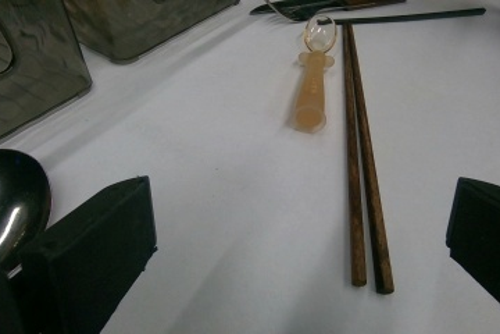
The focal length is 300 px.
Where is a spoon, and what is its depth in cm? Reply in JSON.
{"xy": [14, 189], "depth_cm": 12.0}
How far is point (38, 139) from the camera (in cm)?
15.6
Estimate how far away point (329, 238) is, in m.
0.147
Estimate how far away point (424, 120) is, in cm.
21.8
